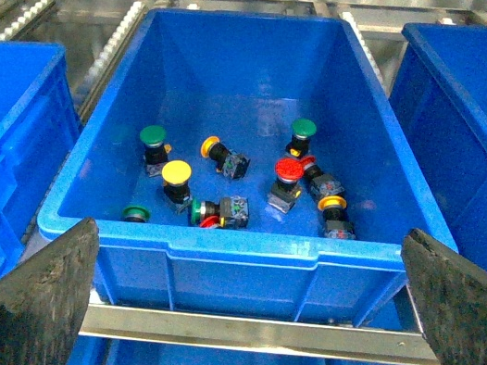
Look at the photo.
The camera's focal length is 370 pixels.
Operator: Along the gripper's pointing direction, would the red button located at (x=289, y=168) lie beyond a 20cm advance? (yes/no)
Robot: Yes.
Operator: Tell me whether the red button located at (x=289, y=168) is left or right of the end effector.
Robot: Right.
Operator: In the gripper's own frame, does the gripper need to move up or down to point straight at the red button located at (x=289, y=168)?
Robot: Down.
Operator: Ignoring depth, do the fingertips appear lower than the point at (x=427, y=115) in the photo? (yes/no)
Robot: Yes.
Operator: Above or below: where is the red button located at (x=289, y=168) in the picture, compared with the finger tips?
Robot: Above.
